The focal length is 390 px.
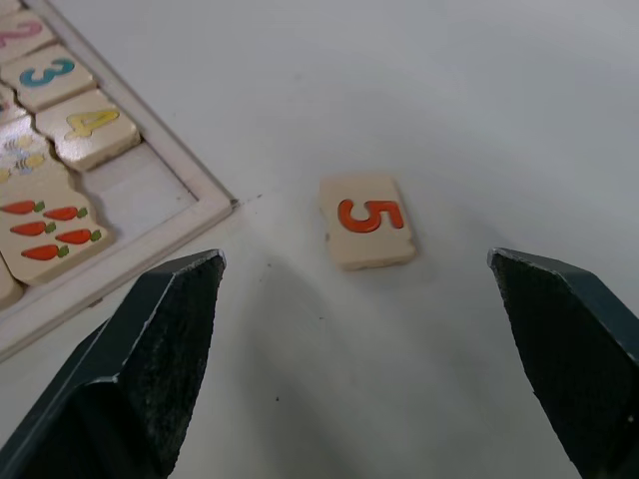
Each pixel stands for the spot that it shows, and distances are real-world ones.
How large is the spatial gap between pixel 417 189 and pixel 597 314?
8.0 centimetres

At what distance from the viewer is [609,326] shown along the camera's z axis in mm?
62

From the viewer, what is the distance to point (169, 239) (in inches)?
4.92

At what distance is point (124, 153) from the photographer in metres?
0.15

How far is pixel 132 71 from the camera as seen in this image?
0.17 m

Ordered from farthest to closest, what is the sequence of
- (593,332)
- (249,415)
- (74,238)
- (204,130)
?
(204,130) > (74,238) > (249,415) > (593,332)

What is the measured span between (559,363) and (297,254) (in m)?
0.08

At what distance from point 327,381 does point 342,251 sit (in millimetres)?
39

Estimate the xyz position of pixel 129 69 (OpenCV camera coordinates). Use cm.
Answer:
(-8.5, -7.5, 17.3)

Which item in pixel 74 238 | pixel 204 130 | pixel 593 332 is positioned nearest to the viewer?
pixel 593 332

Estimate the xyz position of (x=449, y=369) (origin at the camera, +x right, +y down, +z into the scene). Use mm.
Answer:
(35, 35, 104)

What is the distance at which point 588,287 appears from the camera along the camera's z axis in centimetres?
7.1

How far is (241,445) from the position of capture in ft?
0.31

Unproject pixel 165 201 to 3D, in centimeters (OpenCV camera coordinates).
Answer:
(-5.3, -1.3, 13.5)

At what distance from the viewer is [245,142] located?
150 millimetres

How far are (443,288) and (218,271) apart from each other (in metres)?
0.07

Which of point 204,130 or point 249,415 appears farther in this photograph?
point 204,130

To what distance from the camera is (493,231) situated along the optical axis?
0.13 m

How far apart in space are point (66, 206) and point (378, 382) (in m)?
0.11

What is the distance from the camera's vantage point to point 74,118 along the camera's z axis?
0.15 metres

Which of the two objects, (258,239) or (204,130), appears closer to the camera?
(258,239)

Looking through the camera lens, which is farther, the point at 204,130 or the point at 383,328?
the point at 204,130

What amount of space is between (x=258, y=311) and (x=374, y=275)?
0.04 metres
